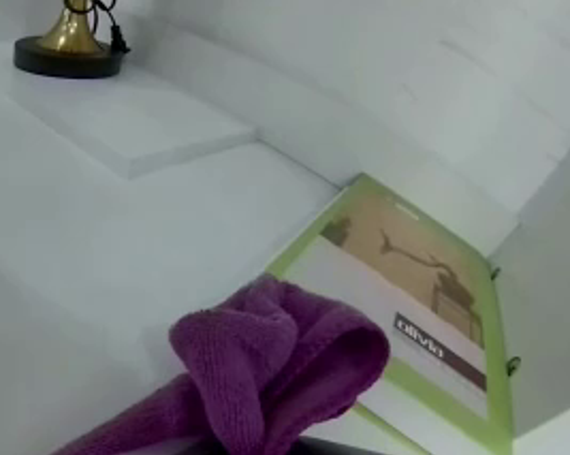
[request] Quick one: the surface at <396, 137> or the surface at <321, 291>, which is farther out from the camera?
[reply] Farther: the surface at <396, 137>
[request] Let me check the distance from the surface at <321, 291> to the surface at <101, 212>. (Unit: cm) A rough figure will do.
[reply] I'd say 14 cm.
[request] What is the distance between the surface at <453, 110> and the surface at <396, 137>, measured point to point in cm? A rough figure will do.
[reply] I get 6 cm.
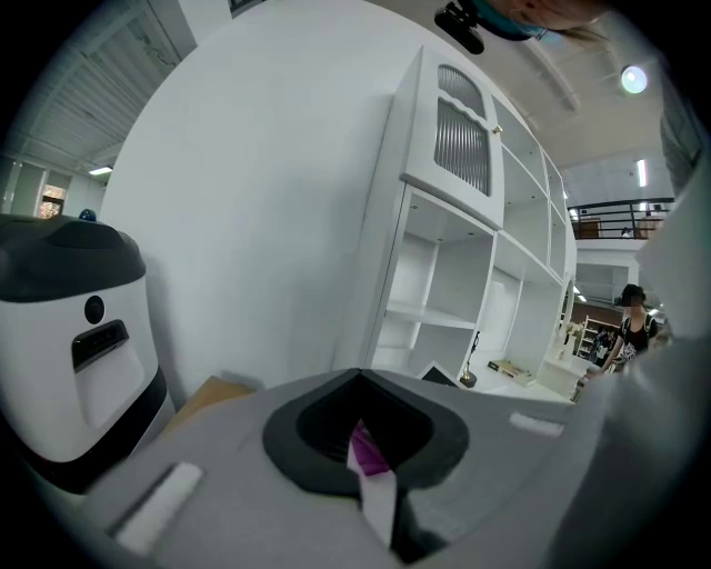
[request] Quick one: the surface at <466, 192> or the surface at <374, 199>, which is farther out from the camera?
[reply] Farther: the surface at <374, 199>
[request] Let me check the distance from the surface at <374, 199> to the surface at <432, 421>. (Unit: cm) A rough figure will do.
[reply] I'd say 46 cm.
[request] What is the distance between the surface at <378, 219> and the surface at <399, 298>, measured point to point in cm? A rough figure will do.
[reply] I get 30 cm.
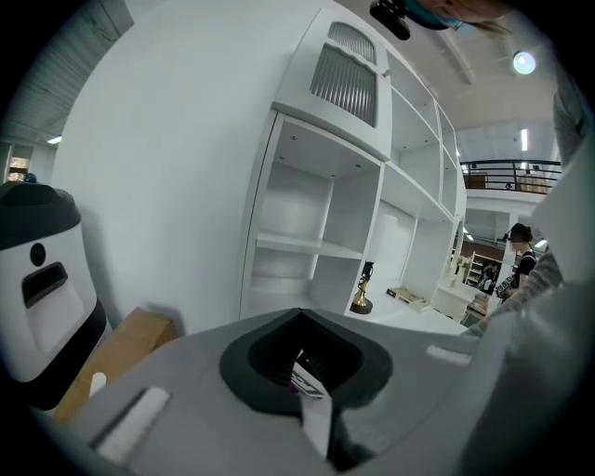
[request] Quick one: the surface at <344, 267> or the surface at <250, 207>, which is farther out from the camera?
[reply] Farther: the surface at <344, 267>
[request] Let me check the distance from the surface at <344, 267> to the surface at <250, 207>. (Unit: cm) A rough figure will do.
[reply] I'd say 30 cm.
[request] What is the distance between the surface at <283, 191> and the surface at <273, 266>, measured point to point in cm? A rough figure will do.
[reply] I get 27 cm.
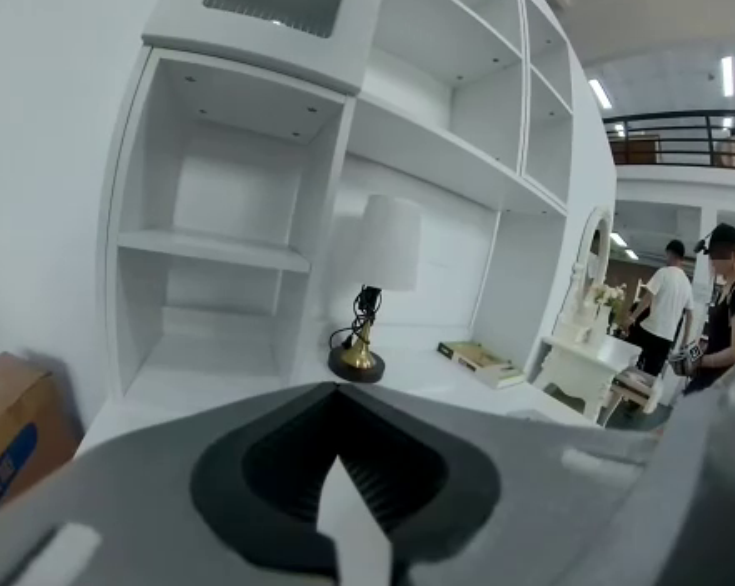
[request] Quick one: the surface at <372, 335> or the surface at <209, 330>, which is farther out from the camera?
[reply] Farther: the surface at <372, 335>
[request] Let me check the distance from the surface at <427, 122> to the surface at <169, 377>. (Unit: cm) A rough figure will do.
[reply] I'd say 61 cm.
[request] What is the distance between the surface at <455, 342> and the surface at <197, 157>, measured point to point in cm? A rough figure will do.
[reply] I get 92 cm.
